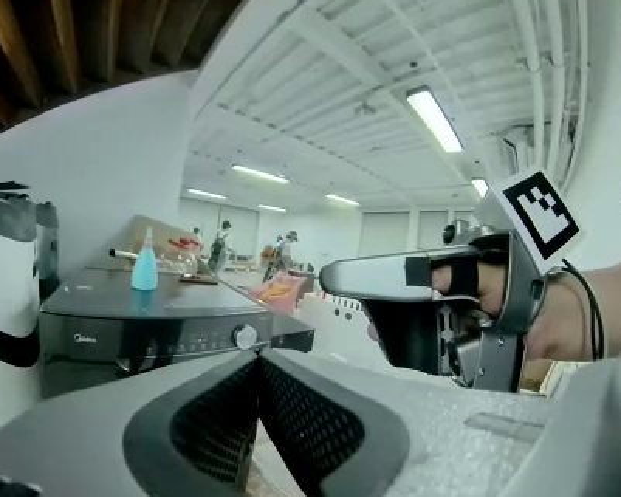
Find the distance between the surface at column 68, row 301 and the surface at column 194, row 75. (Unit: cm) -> about 221.2 centimetres
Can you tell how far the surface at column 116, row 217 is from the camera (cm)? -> about 139.7 centimetres
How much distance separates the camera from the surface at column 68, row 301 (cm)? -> about 35.9 centimetres
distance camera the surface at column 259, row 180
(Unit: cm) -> about 474.7 centimetres
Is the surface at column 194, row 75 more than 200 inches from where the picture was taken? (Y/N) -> N
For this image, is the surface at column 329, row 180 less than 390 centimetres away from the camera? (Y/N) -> N
